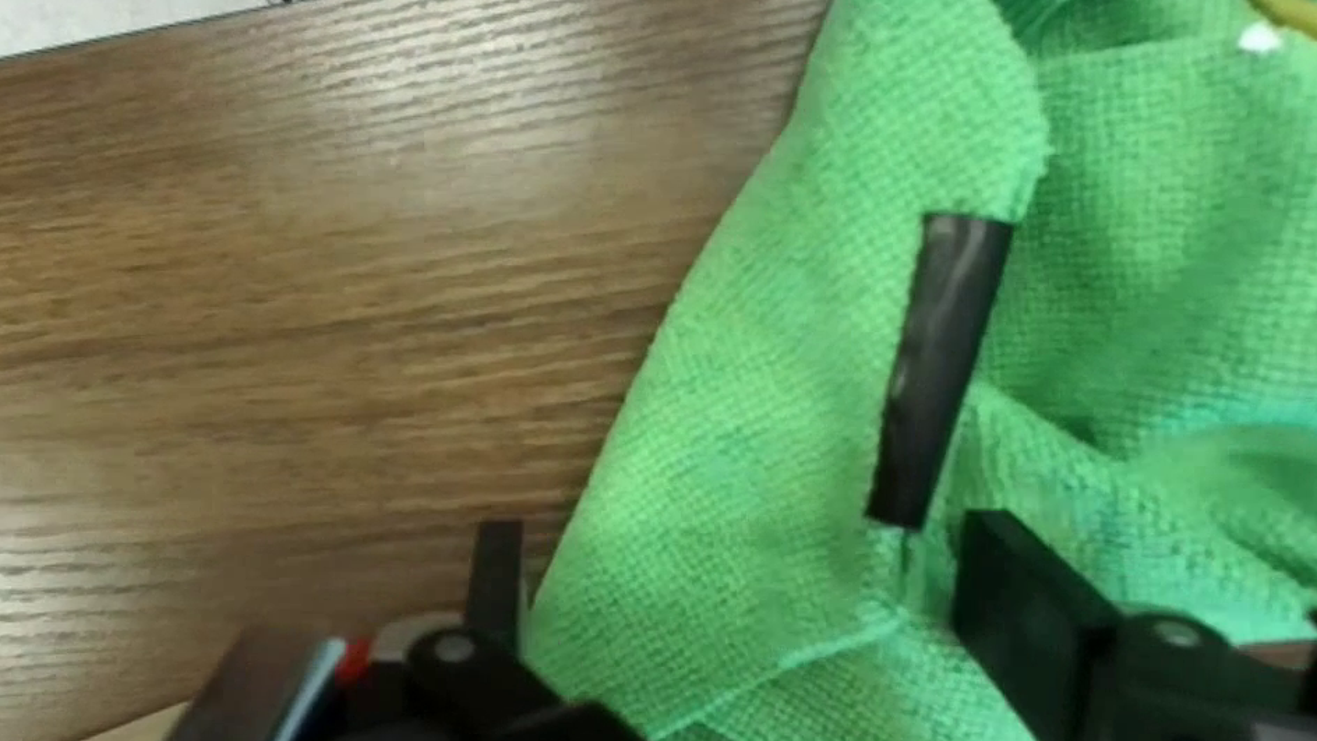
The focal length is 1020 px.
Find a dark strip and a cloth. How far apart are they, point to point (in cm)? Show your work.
Dark strip: at (941, 371), depth ≈ 17.1 cm
Cloth: at (788, 317), depth ≈ 18.1 cm
Difference across the image ≈ 2.6 cm
Depth difference = 18.1 - 17.1 = 1.0 cm
Total distance = √(difference across the image² + depth difference²) = √(2.6² + 1.0²) = 2.8 cm
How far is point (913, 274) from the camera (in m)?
0.17
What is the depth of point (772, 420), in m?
0.18
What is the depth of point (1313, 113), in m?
0.16
